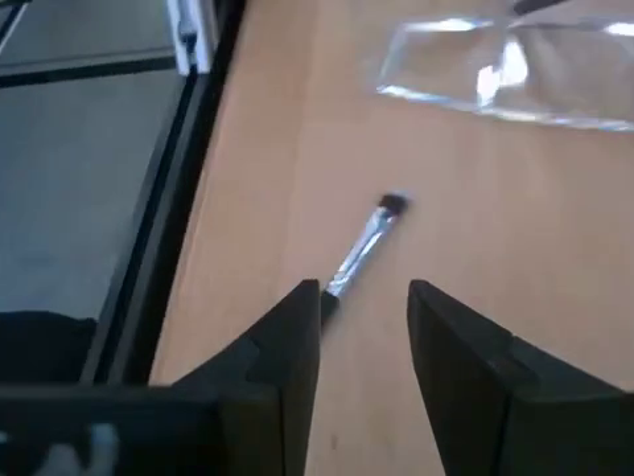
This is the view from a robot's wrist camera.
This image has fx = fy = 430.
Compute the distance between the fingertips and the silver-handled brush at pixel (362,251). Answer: 4.8 centimetres.
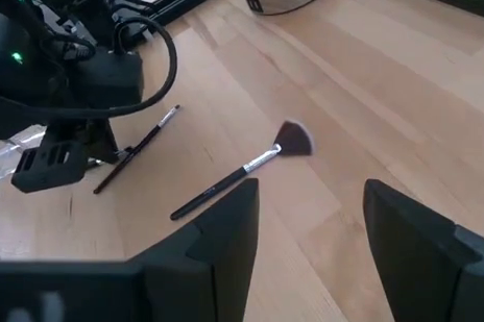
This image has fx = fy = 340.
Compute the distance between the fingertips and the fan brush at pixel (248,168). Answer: 21.9 centimetres.
